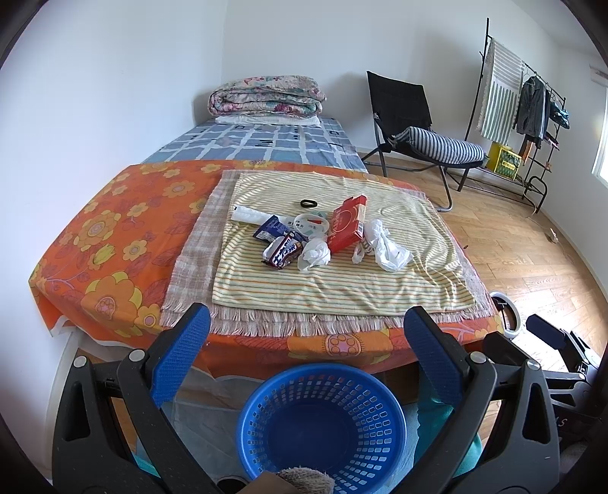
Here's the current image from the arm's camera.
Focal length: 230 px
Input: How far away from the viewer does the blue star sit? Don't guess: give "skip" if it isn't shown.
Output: skip
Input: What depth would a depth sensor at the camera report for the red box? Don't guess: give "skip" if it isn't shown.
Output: 44.2 centimetres
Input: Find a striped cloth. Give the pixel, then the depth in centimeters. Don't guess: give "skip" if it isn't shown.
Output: (334,281), 39.4 centimetres
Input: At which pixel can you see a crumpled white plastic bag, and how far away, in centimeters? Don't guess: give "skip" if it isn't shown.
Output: (386,247), 43.4 centimetres
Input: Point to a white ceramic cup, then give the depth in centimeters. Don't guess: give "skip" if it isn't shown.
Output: skip
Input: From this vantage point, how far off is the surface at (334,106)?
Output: 172.5 centimetres
